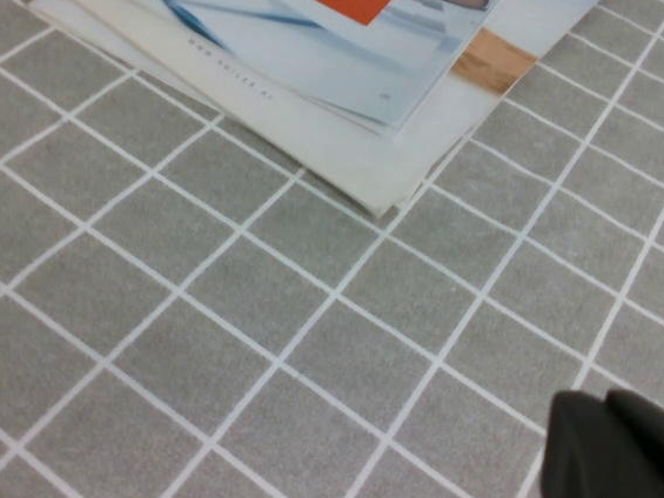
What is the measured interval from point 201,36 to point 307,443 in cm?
20.5

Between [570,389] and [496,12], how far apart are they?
22.4cm

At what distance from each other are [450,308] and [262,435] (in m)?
0.092

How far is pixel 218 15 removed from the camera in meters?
0.354

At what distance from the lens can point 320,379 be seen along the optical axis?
0.257 m

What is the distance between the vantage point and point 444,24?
1.251ft

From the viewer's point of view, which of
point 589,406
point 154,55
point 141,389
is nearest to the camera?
point 589,406

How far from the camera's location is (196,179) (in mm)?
300

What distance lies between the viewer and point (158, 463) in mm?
231

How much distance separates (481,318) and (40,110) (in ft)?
0.673

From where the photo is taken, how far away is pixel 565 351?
0.282 meters

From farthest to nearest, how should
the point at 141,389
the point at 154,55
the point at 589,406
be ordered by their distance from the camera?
the point at 154,55, the point at 141,389, the point at 589,406

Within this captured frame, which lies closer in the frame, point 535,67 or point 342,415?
point 342,415

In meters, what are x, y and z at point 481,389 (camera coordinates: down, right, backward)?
(0.052, 0.055, -0.267)

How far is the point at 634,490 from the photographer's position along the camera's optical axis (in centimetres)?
8.7

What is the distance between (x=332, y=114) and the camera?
33.1cm

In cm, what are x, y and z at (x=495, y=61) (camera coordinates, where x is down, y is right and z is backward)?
(-9.8, 8.5, -37.6)

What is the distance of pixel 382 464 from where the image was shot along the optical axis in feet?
0.800

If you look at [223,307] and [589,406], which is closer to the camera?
[589,406]

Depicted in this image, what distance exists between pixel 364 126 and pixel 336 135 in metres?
0.015

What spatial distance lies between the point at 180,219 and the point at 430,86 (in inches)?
5.71

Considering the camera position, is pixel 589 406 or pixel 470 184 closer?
pixel 589 406

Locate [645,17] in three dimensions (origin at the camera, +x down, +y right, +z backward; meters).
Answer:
(-0.136, 0.184, -0.427)
